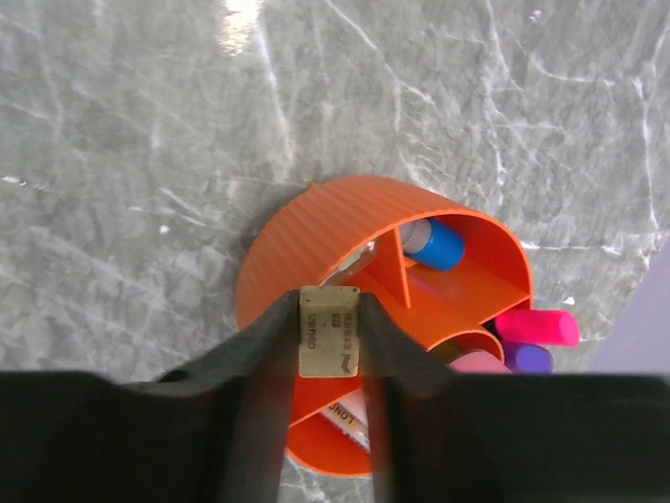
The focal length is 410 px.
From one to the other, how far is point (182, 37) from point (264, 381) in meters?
0.176

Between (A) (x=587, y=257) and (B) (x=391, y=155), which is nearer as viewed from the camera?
(B) (x=391, y=155)

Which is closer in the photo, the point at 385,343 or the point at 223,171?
the point at 385,343

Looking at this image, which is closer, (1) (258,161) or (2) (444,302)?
(2) (444,302)

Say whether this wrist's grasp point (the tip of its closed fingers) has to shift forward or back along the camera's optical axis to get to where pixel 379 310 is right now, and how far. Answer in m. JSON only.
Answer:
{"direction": "back", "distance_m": 0.028}

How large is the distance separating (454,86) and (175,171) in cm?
17.2

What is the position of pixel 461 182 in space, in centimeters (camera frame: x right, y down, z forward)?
(8.2, -4.6, 28.5)

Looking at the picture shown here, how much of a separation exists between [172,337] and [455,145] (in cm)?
21.9

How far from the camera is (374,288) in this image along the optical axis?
191 millimetres

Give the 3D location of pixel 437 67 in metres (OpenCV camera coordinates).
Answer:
(0.056, -0.108, 0.244)

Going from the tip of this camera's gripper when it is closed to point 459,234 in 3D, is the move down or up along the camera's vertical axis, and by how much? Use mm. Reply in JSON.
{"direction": "up", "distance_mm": 27}

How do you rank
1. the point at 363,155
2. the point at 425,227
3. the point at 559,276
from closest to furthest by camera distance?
the point at 425,227, the point at 363,155, the point at 559,276

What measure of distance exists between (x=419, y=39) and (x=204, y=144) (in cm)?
13.4

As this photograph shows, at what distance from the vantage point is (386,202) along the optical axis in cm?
18.2

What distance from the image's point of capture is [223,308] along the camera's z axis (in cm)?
25.7

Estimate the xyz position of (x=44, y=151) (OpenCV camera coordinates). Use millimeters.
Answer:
(-139, -46, 190)

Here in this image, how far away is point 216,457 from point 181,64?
19.0 cm

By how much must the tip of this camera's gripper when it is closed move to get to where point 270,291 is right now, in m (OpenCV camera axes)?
(-0.026, 0.000, 0.029)

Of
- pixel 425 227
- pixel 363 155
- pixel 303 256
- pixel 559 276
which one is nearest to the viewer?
pixel 303 256

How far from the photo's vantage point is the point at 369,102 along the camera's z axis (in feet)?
0.780

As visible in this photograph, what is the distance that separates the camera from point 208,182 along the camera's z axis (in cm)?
22.3

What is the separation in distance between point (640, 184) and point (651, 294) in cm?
12.9

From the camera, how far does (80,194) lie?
20.3cm

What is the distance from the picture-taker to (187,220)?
227 mm

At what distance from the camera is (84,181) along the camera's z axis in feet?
0.660

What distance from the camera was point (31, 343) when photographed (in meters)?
0.223

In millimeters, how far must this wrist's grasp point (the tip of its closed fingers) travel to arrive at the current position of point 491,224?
91
